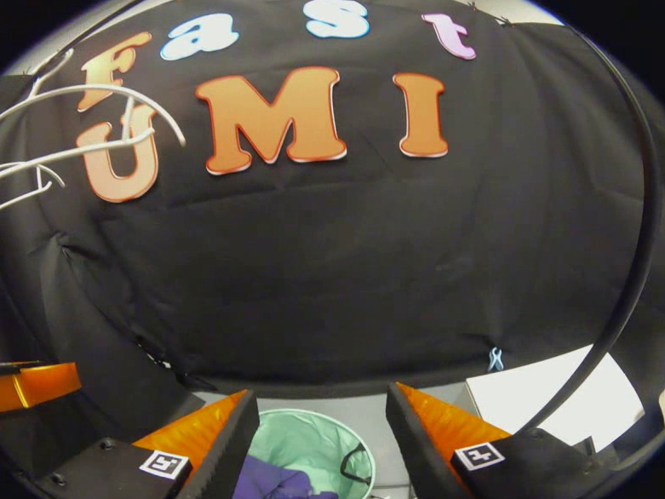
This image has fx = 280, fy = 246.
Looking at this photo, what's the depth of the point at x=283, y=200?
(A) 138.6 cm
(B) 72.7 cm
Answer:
B
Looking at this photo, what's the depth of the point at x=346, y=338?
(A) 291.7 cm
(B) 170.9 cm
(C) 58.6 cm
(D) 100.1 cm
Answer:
D
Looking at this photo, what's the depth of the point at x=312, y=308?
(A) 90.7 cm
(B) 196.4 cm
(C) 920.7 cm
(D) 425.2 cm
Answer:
A
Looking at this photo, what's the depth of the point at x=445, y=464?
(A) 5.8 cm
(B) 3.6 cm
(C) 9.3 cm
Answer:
A
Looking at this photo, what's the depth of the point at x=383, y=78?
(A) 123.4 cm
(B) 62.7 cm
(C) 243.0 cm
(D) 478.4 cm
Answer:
B
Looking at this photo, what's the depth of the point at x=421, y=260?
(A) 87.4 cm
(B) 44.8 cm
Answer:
A
